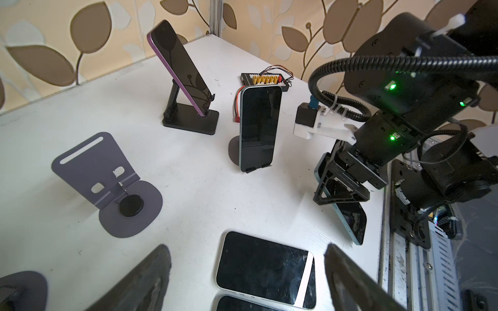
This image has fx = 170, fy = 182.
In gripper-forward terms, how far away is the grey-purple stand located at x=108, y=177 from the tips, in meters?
The grey-purple stand located at x=108, y=177 is 0.129 m ahead.

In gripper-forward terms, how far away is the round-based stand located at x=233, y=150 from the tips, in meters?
The round-based stand located at x=233, y=150 is 0.279 m ahead.

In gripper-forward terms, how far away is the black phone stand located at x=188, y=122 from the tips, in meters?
The black phone stand located at x=188, y=122 is 0.319 m ahead.

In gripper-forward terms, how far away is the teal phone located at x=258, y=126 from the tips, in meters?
The teal phone located at x=258, y=126 is 0.222 m ahead.

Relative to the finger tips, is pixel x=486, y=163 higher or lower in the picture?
In the picture, pixel x=486, y=163 appears higher than the finger tips.

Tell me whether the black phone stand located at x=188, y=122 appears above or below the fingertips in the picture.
In the picture, the black phone stand located at x=188, y=122 is above the fingertips.

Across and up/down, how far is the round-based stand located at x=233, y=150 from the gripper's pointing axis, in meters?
The in-plane displacement from the gripper axis to the round-based stand located at x=233, y=150 amounts to 0.028 m to the left and 0.073 m down.

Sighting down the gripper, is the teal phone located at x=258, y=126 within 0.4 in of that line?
no

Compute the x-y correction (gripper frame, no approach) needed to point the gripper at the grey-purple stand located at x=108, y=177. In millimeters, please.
In the gripper's own frame, pointing the fingers straight at the grey-purple stand located at x=108, y=177 calls for a shift of 179 mm to the left and 37 mm down.

